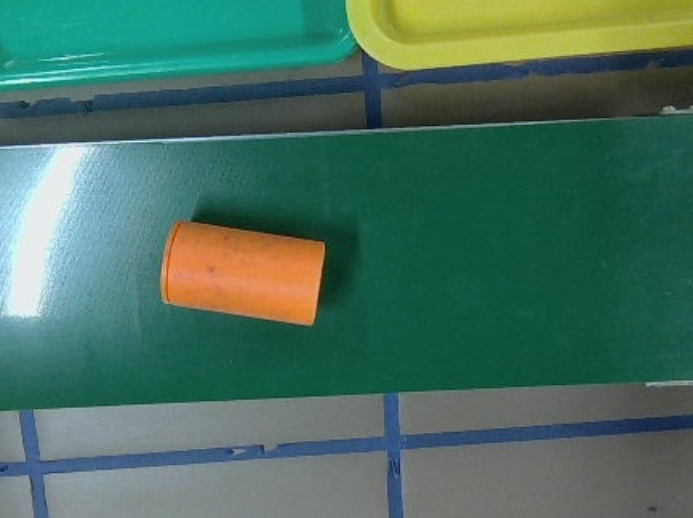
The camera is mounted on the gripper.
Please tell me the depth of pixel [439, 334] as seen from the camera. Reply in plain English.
Along the camera's viewing axis, pixel [439, 334] is 419 millimeters out.
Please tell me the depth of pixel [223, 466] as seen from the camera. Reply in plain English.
Along the camera's viewing axis, pixel [223, 466] is 506 millimeters out.
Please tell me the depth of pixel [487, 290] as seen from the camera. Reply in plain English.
Along the camera's viewing axis, pixel [487, 290] is 416 millimeters out.
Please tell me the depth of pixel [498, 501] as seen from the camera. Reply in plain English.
Along the camera's viewing axis, pixel [498, 501] is 510 millimeters out.
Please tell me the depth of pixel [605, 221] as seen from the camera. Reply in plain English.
Along the camera's viewing axis, pixel [605, 221] is 410 millimeters out.
